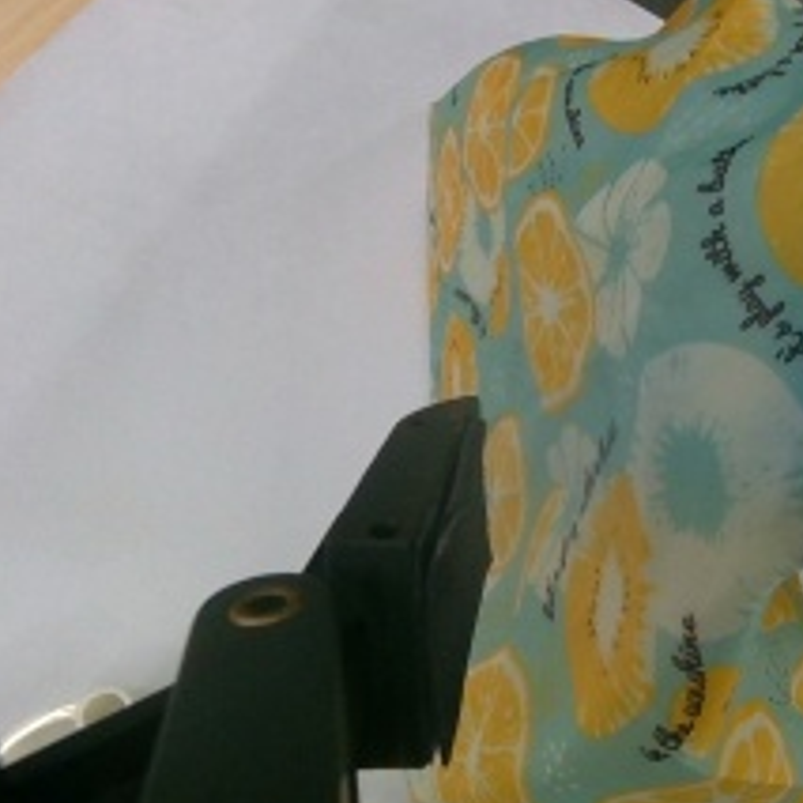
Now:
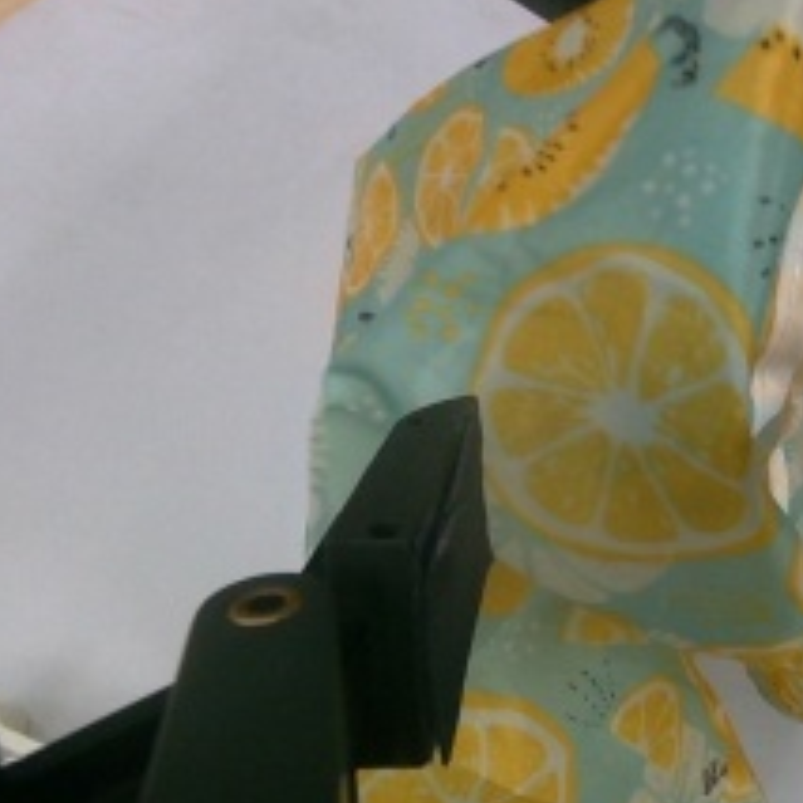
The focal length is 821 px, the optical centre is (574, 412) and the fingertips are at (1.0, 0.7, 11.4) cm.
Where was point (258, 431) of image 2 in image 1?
[352, 421]
